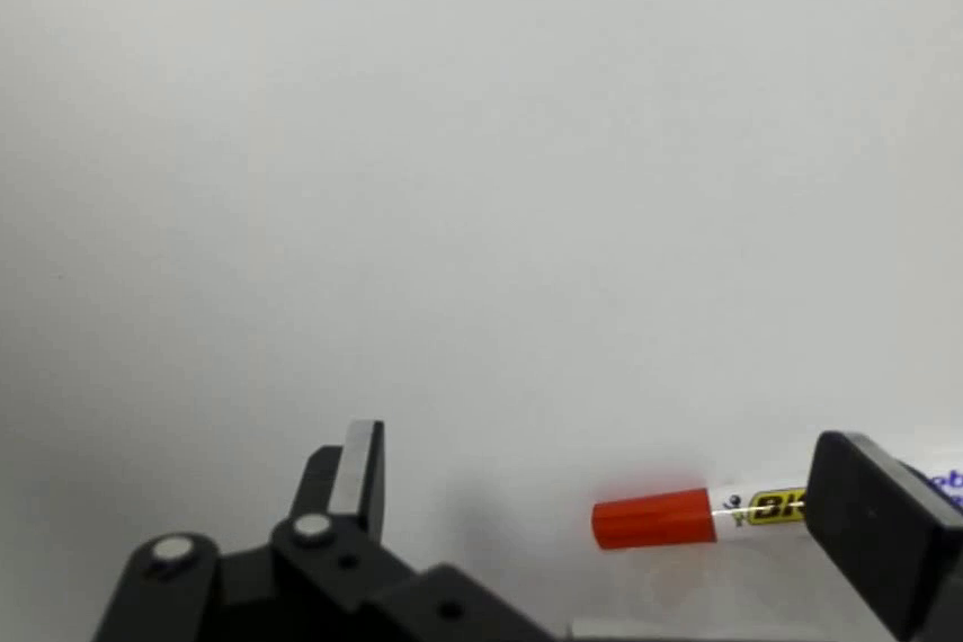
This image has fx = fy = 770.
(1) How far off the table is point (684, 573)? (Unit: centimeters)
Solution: around 0.0 centimeters
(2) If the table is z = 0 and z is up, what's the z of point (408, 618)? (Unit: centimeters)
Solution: around 14.2 centimeters
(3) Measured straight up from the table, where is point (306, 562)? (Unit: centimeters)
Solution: around 12.7 centimeters
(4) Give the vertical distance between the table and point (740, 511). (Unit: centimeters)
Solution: around 1.5 centimeters
